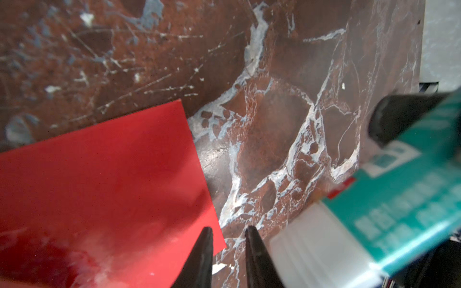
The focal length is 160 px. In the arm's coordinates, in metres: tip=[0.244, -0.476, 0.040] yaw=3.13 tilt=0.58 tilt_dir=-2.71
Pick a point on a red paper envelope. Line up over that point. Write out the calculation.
Red paper envelope: at (99, 186)
Going straight down, the gripper lands at: (212, 212)
Gap right in the picture ≈ -0.058 m
Gap up in the picture ≈ 0.034 m
Picture right, in the arm's axes = (cos(yaw), sin(yaw)) = (cos(3.13), sin(3.13)) = (-1.000, 0.012)
Picture up, in the arm's axes = (-sin(yaw), cos(yaw)) = (-0.012, -1.000)
Move = gap right · picture right + gap up · picture up = -0.058 · (-1.000, 0.012) + 0.034 · (-0.012, -1.000) = (0.058, -0.035) m
Goal = tip + move = (0.244, -0.476) + (0.058, -0.035) = (0.302, -0.511) m
Length of the move = √(0.058² + (-0.035)²) = 0.068 m
Lined up before moving (within 0.02 m)? 0.068 ≥ 0.02, so no
